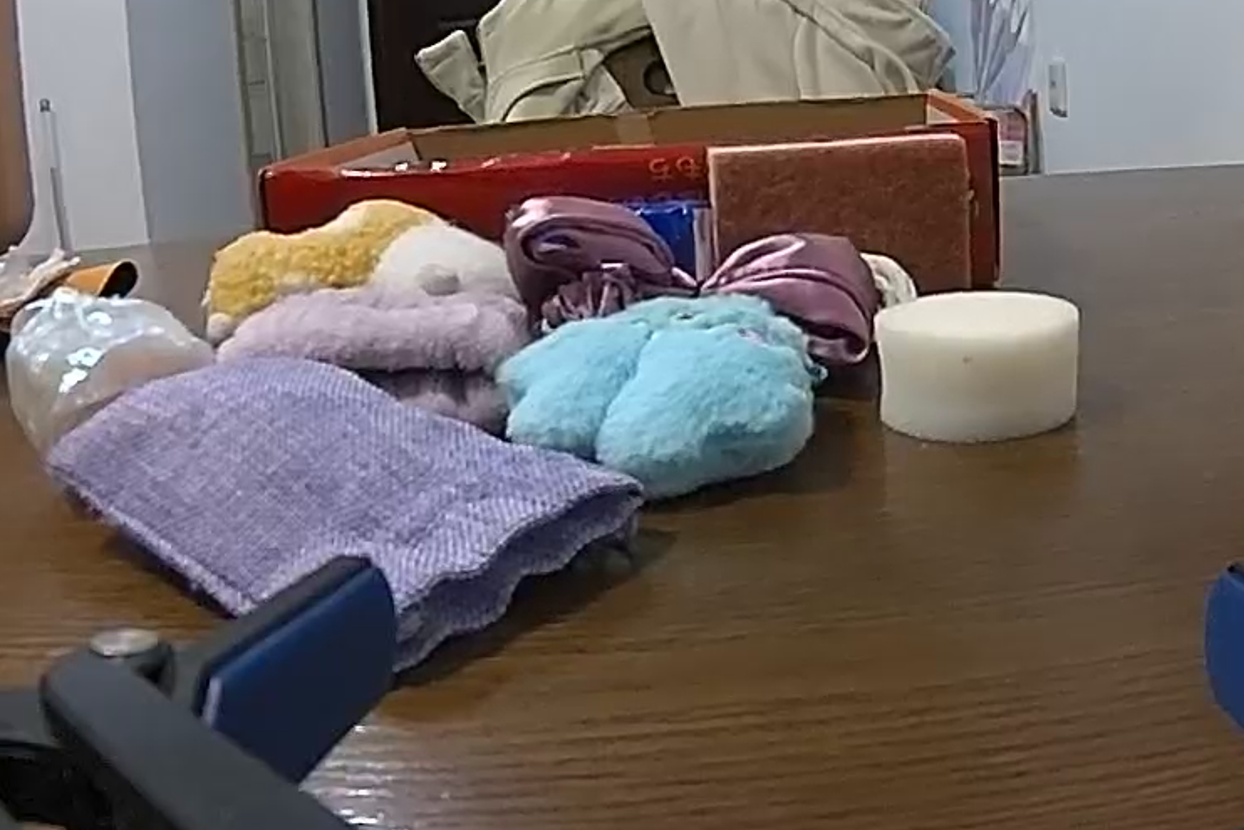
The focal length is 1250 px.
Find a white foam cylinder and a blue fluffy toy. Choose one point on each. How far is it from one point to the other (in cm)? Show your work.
White foam cylinder: pixel (973, 364), depth ≈ 34.4 cm
Blue fluffy toy: pixel (684, 394), depth ≈ 32.0 cm
Difference in the image plane ≈ 7.8 cm
Depth difference = 34.4 − 32.0 = 2.4 cm
Distance = √(difference in the image plane² + depth difference²) = √(7.8² + 2.4²) = 8.2 cm
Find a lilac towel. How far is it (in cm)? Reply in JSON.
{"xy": [237, 470], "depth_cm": 26.9}
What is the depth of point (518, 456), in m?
0.28
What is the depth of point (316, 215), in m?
0.52
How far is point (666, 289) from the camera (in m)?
0.41
